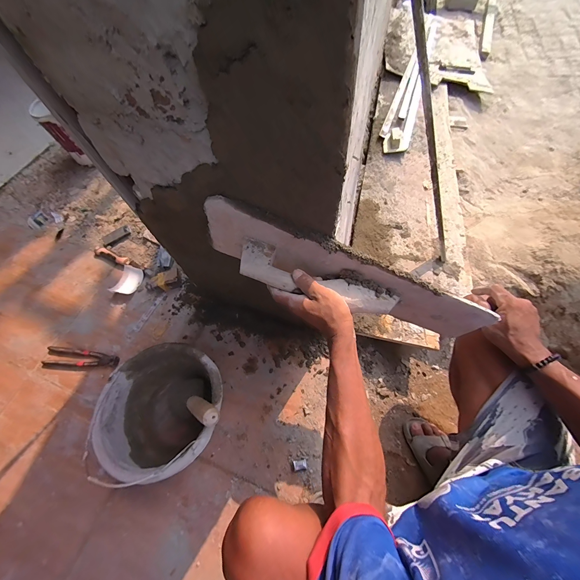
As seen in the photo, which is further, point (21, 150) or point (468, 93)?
point (468, 93)

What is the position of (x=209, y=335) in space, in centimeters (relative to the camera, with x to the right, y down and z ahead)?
(-22.5, 12.6, 74.5)

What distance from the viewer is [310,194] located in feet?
1.069

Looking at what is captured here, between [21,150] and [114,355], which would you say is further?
[21,150]

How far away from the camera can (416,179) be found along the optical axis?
39.88 inches

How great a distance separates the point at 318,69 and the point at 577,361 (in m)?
1.030

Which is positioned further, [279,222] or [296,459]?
[296,459]

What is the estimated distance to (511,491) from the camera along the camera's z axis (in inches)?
11.68

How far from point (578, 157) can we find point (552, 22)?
48.83 inches

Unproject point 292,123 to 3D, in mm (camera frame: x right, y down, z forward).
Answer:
(2, -162, 259)

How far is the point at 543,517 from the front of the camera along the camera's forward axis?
231mm

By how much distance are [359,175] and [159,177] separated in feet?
2.635

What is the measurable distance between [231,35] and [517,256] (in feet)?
3.079

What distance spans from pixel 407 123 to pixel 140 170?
113.2 centimetres

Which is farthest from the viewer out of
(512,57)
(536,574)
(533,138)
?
(512,57)

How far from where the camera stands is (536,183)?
3.778ft

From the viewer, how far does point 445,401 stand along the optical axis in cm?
71.4

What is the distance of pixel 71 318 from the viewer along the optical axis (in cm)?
78.9

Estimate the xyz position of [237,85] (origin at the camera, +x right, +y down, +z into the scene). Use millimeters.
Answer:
(-48, -187, 244)

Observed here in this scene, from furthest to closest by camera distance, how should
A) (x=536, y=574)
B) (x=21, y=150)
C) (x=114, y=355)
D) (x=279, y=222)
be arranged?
(x=21, y=150)
(x=114, y=355)
(x=279, y=222)
(x=536, y=574)

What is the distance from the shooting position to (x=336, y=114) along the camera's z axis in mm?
237

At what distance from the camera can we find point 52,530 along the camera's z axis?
21.63 inches

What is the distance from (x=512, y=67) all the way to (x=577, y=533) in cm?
224.1
